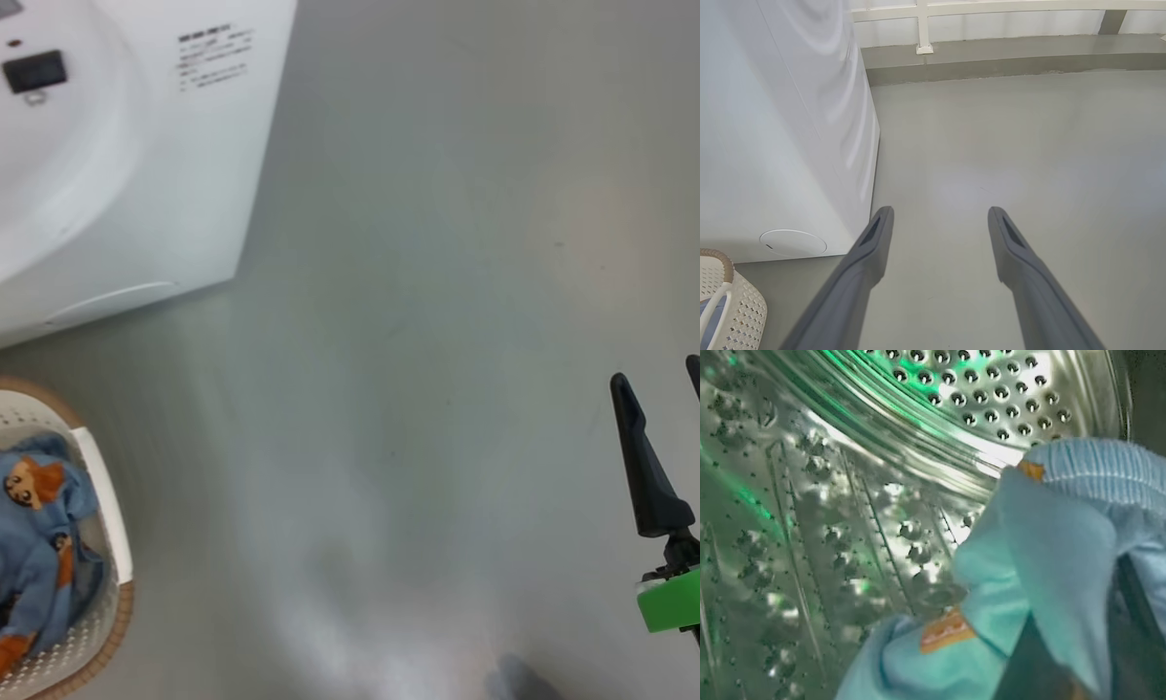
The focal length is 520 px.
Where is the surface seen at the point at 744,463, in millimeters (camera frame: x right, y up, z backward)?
(-105, 37, -342)

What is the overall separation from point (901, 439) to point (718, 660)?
0.193 m

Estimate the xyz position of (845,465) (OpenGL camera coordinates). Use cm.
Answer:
(-5.7, 4.1, -39.0)

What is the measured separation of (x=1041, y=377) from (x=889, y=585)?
172mm

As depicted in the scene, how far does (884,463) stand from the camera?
1.337 feet

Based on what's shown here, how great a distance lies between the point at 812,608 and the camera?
32.6 cm

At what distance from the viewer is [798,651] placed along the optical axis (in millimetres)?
310

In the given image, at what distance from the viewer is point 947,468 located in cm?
42.1

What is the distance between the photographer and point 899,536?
0.378m

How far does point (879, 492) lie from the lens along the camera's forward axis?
0.393 m

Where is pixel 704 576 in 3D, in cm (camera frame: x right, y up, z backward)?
(-10.7, -2.4, -30.3)

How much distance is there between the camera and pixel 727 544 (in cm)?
31.6

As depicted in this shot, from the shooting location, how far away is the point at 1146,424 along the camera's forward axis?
33.1 centimetres

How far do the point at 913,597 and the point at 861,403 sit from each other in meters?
0.151

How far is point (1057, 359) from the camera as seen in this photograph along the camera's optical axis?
33.6cm
